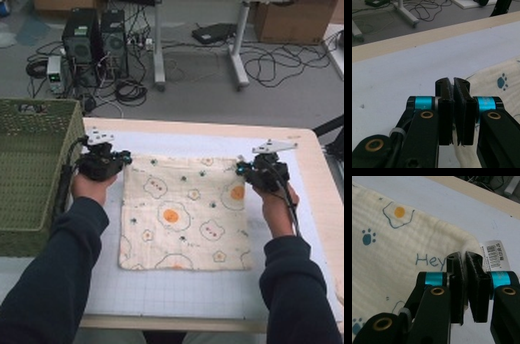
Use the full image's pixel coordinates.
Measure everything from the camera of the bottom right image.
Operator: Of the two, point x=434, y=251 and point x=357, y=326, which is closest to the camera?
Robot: Point x=434, y=251.
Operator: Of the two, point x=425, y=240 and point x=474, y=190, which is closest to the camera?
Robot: Point x=425, y=240.
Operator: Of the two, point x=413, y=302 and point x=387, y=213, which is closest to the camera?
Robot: Point x=413, y=302.
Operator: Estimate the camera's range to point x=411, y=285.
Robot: ~12.2 centimetres.
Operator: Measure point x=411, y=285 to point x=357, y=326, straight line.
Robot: ~6.6 centimetres.
